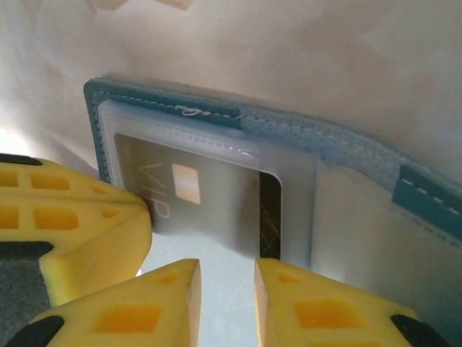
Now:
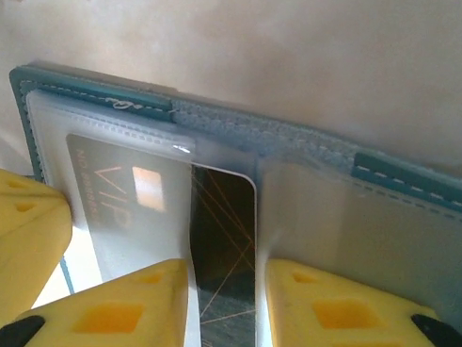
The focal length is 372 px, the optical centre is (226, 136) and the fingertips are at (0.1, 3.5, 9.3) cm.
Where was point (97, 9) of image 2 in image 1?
[192, 19]
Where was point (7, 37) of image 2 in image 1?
[95, 43]
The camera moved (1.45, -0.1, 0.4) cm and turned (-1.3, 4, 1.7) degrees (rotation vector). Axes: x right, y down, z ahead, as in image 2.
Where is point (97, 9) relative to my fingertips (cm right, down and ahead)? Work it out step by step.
Same point in image 1: (192, 19)
Lens distortion: small
With the camera's turn undone = (192, 19) rotated by (1.3, -4, -1.7) degrees = (162, 10)
Disparity in x = 162 - 97 = 65 px
Pixels from centre = 162 - 226 = -64 px
Depth = (focal length * move right - pixels from centre * move ahead) / disparity = (372 * 1.45 - (-64) * 0.4) / 65 = (539.4 - (-25.6)) / 65 = 565 / 65 = 8.7 cm
Right of the camera = (x - centre x) * depth / focal length = (97 - 226) * 8.7 / 372 = -3.0 cm
Down from the camera = (y - centre y) * depth / focal length = (9 - 136) * 8.7 / 372 = -3.0 cm
From the fingertips = (right, down, depth) - fingertips = (-3.0, -3.0, 8.7) - (0.1, 3.5, 9.3) = (-3.1, -6.5, -0.6) cm
Would the fingertips close on that exact spot? no
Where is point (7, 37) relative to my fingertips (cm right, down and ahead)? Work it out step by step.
Same point in image 1: (95, 43)
Lens distortion: small
With the camera's turn undone = (95, 43) rotated by (1.3, -4, -1.7) degrees = (61, 36)
Disparity in x = 61 - 7 = 54 px
Pixels from centre = 61 - 226 = -165 px
Depth = (focal length * move right - pixels from centre * move ahead) / disparity = (372 * 1.45 - (-165) * 0.4) / 54 = (539.4 - (-66)) / 54 = 605.4 / 54 = 11.2 cm
Right of the camera = (x - centre x) * depth / focal length = (7 - 226) * 11.2 / 372 = -6.6 cm
Down from the camera = (y - centre y) * depth / focal length = (37 - 136) * 11.2 / 372 = -3.0 cm
From the fingertips = (right, down, depth) - fingertips = (-6.6, -3.0, 11.2) - (0.1, 3.5, 9.3) = (-6.7, -6.5, 1.9) cm
Would the fingertips close on that exact spot? no
